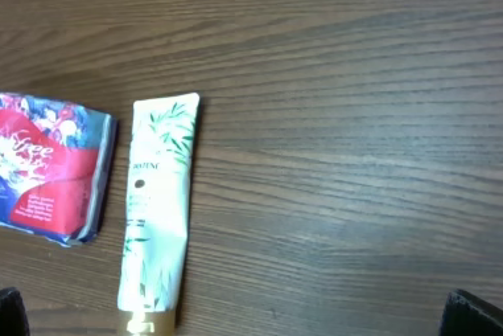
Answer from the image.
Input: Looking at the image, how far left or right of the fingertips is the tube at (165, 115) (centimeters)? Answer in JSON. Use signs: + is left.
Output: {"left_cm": 6.0}
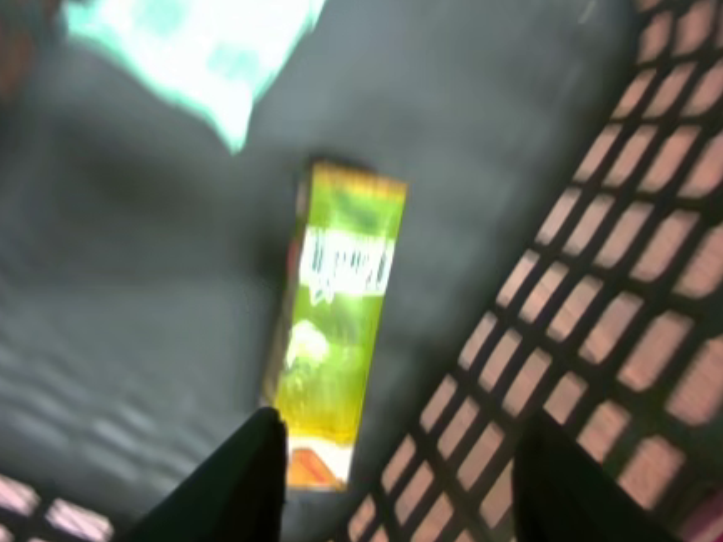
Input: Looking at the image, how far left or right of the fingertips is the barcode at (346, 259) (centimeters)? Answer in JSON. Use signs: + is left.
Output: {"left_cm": 1.7}
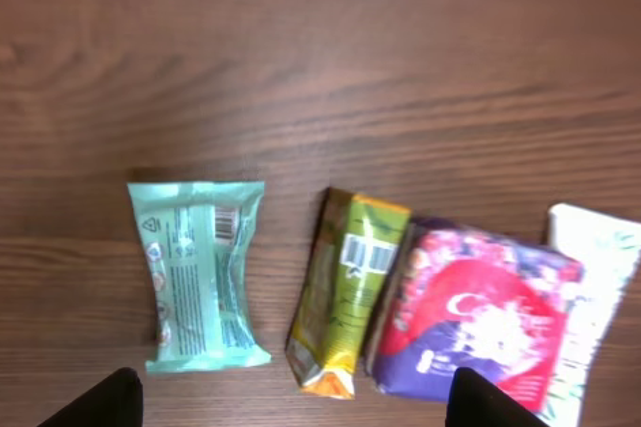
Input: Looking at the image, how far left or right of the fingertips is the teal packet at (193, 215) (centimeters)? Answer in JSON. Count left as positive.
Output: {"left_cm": 6.0}
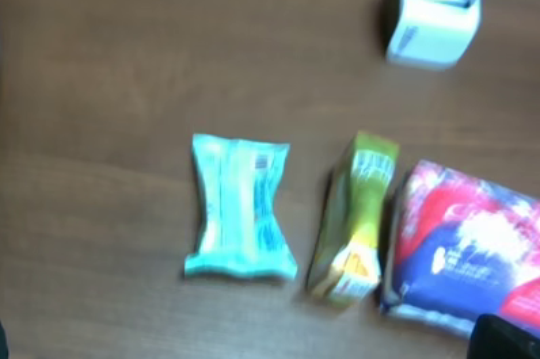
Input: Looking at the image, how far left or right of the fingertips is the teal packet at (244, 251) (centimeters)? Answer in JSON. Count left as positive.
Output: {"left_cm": -1.1}
